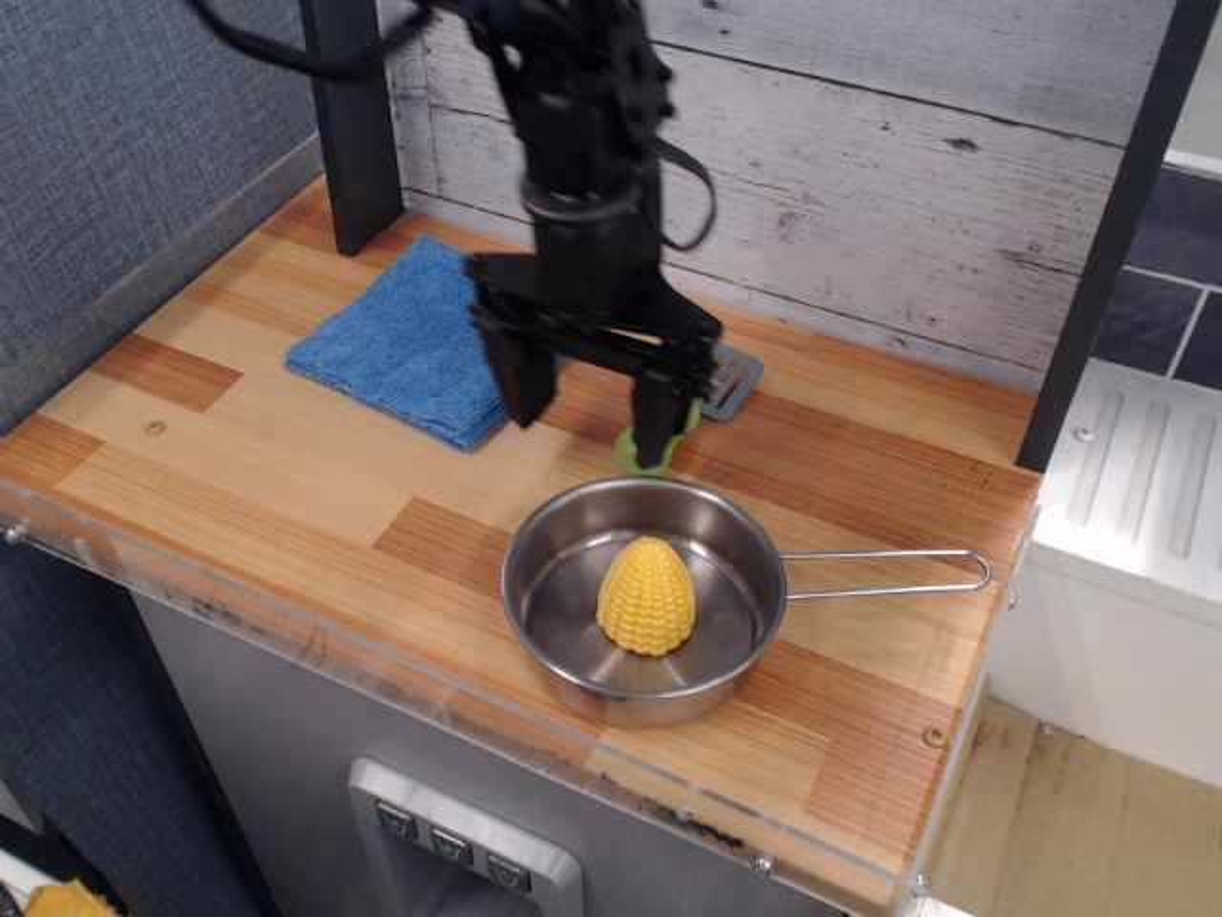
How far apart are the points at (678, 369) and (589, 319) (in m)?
0.036
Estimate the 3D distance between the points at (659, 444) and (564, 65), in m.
0.137
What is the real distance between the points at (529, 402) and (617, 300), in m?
0.072
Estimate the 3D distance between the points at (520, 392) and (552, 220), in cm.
9.4
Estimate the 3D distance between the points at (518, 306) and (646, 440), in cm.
7.0
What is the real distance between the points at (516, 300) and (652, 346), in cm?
5.5
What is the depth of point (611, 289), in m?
0.398
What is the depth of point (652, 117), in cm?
36.9
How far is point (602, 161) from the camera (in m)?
0.361
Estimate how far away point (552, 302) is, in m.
0.409
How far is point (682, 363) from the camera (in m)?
0.407
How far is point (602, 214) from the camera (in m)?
0.370
